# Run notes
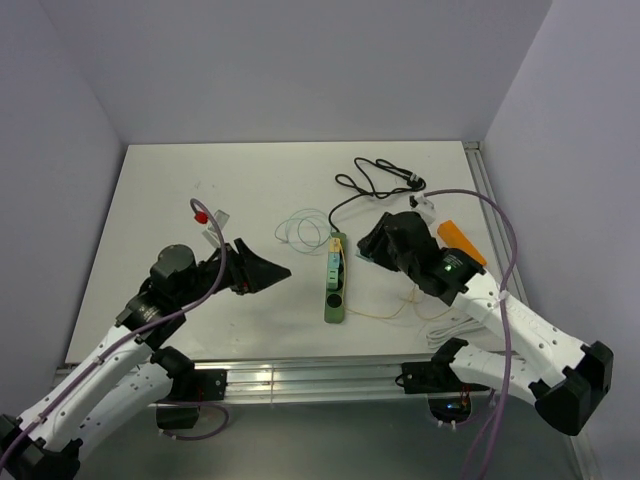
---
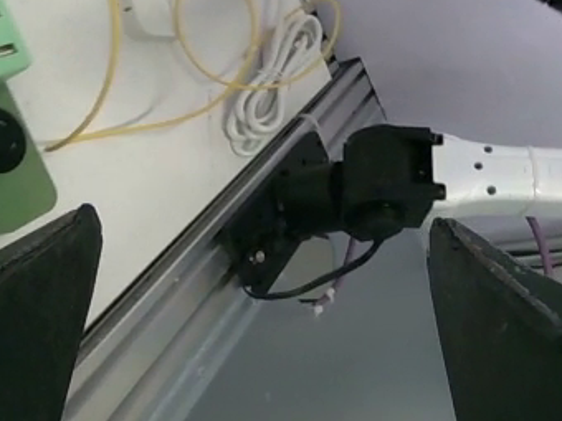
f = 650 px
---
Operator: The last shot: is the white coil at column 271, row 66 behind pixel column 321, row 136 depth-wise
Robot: No
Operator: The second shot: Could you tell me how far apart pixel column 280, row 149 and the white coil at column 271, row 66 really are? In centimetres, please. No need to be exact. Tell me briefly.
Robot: approx 8cm
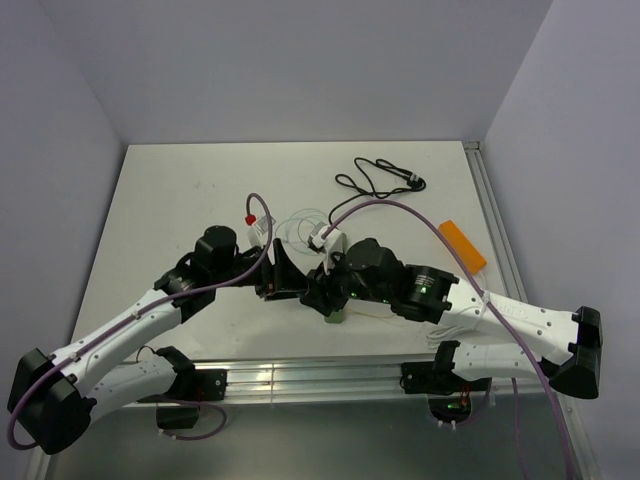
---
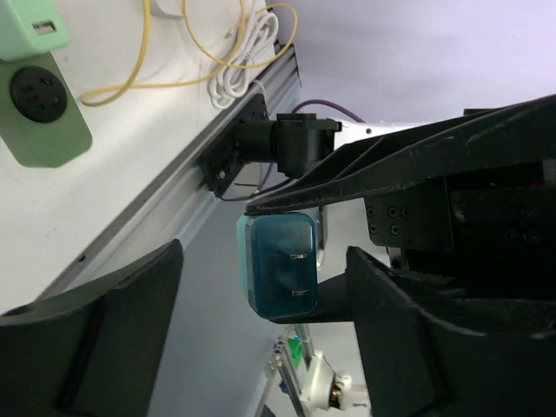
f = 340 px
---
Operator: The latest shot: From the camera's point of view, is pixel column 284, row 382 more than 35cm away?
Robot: Yes
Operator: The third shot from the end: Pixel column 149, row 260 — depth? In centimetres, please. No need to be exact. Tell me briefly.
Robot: About 46cm.
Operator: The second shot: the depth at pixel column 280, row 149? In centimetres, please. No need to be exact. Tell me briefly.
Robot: Around 61cm.
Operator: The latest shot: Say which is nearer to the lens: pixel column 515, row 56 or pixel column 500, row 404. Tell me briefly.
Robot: Pixel column 500, row 404.
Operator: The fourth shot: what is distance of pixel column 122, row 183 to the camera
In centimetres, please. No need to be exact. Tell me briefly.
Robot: 33cm.
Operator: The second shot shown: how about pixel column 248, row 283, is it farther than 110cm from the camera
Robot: No
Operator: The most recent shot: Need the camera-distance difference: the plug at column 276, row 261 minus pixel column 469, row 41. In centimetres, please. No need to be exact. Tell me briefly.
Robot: Looks like -43cm.
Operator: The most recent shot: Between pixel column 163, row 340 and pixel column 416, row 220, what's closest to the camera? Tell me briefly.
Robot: Pixel column 163, row 340 is closer.
